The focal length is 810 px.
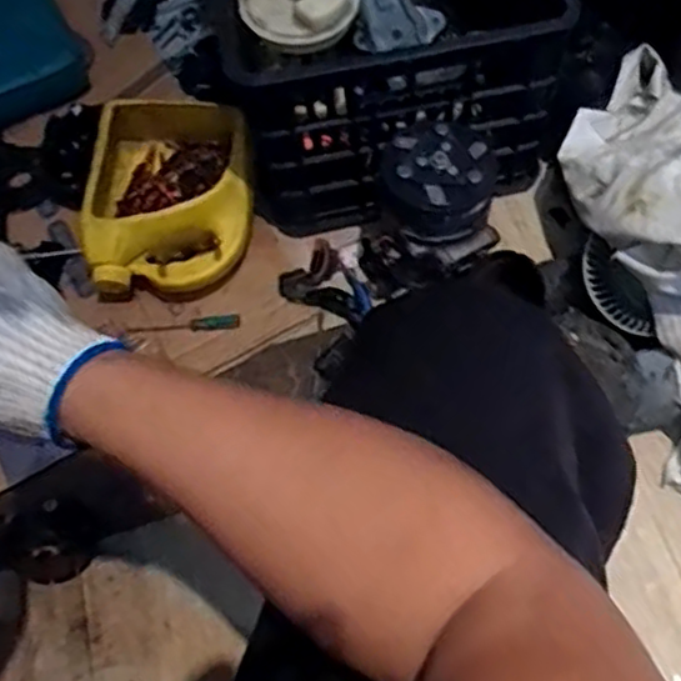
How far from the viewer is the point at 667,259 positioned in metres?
0.75

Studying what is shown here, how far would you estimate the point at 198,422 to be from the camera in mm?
361

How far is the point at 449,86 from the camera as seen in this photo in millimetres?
796

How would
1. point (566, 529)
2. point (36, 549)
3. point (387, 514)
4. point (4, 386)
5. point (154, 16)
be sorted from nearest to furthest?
1. point (387, 514)
2. point (4, 386)
3. point (566, 529)
4. point (36, 549)
5. point (154, 16)

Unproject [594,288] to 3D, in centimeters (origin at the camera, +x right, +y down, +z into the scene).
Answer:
(27.3, -5.7, 84.0)

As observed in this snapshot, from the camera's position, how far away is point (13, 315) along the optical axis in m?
0.38

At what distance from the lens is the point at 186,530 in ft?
2.79

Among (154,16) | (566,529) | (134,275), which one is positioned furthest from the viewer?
(154,16)

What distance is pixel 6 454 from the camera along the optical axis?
87.0cm

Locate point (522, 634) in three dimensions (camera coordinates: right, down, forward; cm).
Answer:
(6.3, 10.0, 28.3)

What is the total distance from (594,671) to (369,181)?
2.332 feet

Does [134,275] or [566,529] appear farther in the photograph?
[134,275]

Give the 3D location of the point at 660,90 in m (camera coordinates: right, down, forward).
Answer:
(0.373, -0.291, 0.881)

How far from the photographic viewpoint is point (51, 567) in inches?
32.71

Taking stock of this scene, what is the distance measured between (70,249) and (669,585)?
72.8cm

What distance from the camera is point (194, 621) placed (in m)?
0.82

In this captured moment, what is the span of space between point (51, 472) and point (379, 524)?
60.9 cm

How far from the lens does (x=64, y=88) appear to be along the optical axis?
1025mm

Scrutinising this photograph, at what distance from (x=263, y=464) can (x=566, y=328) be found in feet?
1.57

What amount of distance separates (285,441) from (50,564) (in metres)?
0.56

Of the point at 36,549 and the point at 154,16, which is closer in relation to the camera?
the point at 36,549

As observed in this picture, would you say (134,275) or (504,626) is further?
(134,275)

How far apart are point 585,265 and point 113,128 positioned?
552 millimetres
